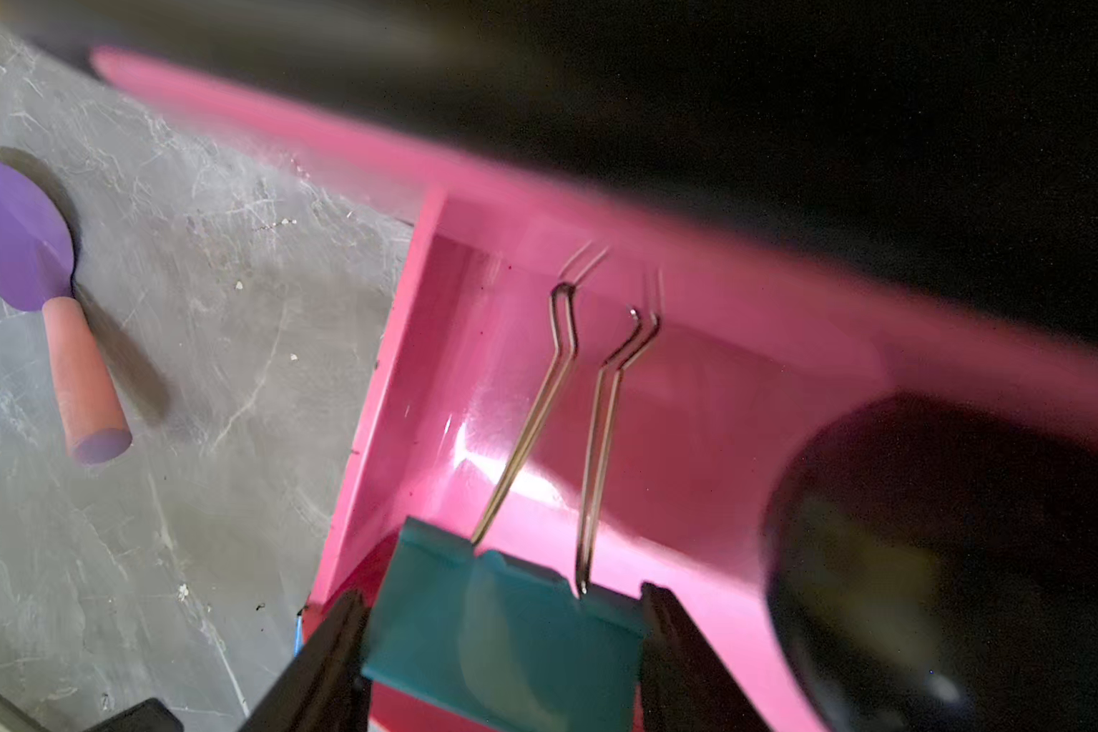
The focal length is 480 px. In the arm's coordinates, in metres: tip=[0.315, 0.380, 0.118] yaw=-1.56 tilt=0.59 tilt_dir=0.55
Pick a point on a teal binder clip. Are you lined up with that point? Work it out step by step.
Teal binder clip: at (495, 612)
Spot straight below the gripper: (499, 613)
Offset right in the picture ≈ 0.003 m
Offset up in the picture ≈ 0.006 m
Picture right, in the arm's axes = (cos(yaw), sin(yaw)) = (cos(-1.56), sin(-1.56)) = (0.011, -1.000)
Picture up, in the arm's axes = (-sin(yaw), cos(yaw)) = (1.000, 0.011)
Move = offset right × picture right + offset up × picture up = 0.003 × (0.011, -1.000) + 0.006 × (1.000, 0.011) = (0.006, -0.003) m
Target = tip + move = (0.315, 0.380) + (0.006, -0.003) = (0.321, 0.377) m
Distance to move = √(0.006² + (-0.003)²) = 0.007 m
Lined up (within 0.02 m)? 0.007 < 0.02, so yes
